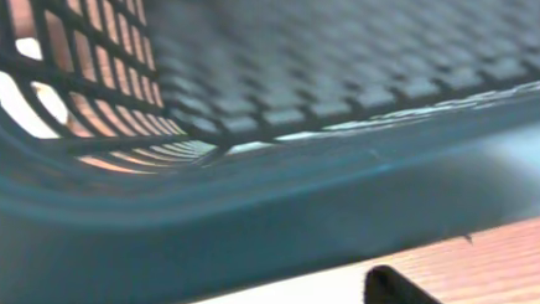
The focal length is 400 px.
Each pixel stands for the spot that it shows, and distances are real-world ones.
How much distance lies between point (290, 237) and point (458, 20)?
327mm

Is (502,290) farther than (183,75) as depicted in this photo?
Yes

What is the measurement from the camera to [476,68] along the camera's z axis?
0.333 m

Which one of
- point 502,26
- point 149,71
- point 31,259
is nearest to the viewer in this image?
point 31,259

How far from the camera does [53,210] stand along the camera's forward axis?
0.210 feet

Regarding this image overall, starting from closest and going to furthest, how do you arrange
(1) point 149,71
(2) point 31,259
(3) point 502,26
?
(2) point 31,259 < (1) point 149,71 < (3) point 502,26

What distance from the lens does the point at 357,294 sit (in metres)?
0.345

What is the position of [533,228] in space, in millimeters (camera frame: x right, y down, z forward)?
(223, 65, 360)

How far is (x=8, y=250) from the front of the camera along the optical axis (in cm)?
6.3

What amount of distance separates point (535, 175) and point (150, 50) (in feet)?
0.953

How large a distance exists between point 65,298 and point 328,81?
283 millimetres

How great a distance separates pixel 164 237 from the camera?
0.065 meters

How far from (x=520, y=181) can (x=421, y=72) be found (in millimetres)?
276

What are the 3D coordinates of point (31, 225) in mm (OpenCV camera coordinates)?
(-39, 12, 63)

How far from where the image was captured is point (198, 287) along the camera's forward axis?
67mm

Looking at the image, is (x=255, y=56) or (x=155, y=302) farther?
(x=255, y=56)

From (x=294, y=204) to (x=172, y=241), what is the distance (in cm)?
2.1

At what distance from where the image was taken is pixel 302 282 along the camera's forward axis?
1.120ft

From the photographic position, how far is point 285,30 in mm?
323

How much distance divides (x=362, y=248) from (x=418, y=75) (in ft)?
0.945

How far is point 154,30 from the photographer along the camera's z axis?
1.029 ft

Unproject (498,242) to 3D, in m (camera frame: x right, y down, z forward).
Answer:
(0.192, 0.076, 0.357)

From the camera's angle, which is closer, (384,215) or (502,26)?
(384,215)
